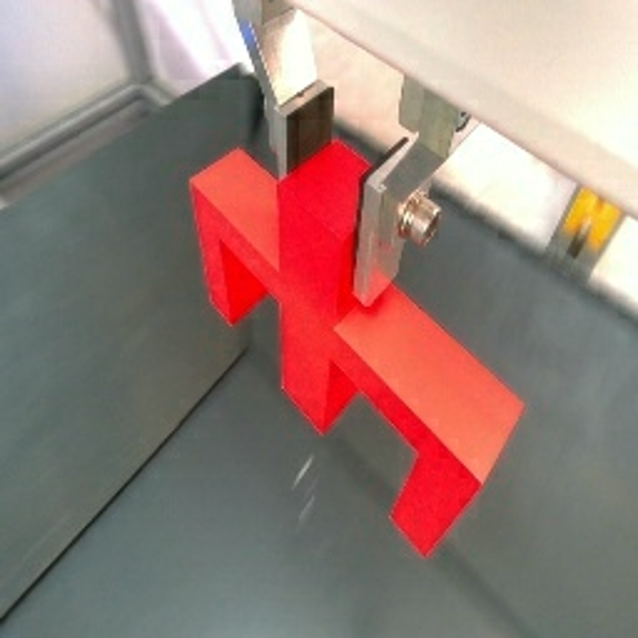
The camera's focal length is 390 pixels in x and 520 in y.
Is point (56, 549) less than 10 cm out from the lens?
nope
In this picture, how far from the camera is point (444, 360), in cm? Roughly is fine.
15 cm
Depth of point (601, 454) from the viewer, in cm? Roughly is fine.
37 cm
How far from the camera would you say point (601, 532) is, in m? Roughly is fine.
0.34 m
